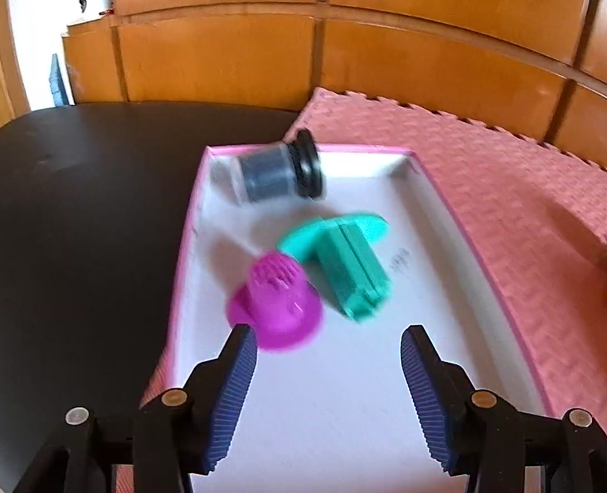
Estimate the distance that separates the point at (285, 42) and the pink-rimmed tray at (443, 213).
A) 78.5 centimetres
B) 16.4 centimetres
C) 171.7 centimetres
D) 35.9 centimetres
D) 35.9 centimetres
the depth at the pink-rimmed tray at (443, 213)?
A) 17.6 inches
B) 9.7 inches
B) 9.7 inches
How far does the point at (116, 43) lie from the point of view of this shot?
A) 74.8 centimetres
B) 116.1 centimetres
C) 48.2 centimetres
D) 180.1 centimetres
C) 48.2 centimetres
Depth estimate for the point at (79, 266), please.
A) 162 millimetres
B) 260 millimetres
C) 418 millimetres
B) 260 millimetres
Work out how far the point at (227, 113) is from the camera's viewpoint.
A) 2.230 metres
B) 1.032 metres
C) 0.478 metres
C) 0.478 metres
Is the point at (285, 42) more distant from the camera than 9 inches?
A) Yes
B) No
A) Yes
